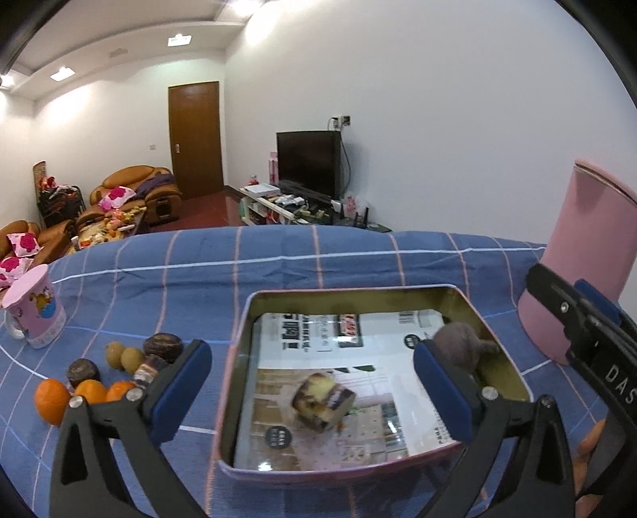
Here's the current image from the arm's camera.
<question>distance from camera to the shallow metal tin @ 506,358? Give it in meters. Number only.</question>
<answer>0.131</answer>
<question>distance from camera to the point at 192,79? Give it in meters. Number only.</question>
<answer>2.764</answer>
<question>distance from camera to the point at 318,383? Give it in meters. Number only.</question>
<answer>0.149</answer>
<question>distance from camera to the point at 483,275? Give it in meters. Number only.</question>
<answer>0.258</answer>
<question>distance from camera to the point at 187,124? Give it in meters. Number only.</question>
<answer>3.136</answer>
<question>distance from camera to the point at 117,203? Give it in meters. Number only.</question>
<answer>2.304</answer>
